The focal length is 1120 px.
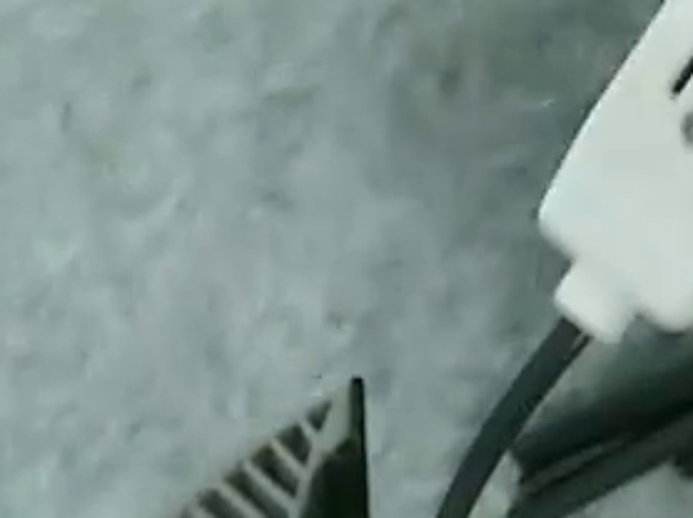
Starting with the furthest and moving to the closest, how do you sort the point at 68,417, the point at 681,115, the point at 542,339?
the point at 68,417
the point at 542,339
the point at 681,115

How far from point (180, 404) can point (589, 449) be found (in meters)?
0.085

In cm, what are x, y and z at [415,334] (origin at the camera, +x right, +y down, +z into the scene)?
(1.3, 1.4, 21.3)

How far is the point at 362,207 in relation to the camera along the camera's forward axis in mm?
220

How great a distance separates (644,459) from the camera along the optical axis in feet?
0.624

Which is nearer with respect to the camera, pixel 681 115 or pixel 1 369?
pixel 681 115

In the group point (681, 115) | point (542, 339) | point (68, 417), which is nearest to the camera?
point (681, 115)

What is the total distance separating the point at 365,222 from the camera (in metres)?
0.219

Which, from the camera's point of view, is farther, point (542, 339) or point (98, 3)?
point (98, 3)

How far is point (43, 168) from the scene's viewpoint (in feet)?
0.826

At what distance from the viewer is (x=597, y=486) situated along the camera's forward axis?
195mm

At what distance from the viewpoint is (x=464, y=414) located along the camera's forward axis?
0.209 m

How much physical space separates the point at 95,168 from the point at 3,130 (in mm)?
26

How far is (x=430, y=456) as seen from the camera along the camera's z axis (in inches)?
8.31

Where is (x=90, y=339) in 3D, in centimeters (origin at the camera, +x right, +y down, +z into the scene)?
(-5.3, 1.7, 24.4)

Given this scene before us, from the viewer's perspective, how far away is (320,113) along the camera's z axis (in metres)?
0.224

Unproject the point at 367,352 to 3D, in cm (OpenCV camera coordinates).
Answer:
(0.4, 1.8, 21.7)

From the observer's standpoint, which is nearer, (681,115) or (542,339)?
(681,115)

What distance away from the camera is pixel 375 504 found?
21.5 cm

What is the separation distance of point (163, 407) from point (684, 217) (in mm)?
116

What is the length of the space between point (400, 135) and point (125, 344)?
73mm

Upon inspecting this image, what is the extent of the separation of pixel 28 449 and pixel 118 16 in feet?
0.308

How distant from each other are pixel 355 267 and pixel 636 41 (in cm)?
6.9
